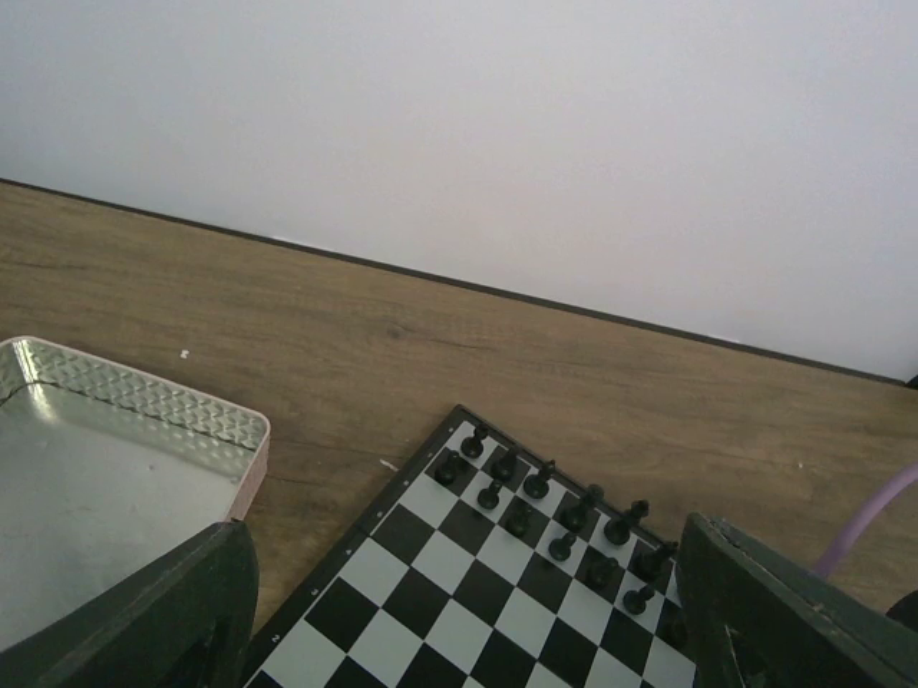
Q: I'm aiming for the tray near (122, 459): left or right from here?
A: Left, I think.
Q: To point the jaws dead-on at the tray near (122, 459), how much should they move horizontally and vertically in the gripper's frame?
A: Move 222 mm to the left and 144 mm down.
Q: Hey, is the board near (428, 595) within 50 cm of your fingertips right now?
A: Yes
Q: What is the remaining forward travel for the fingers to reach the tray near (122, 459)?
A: 224 mm in the pointing direction.
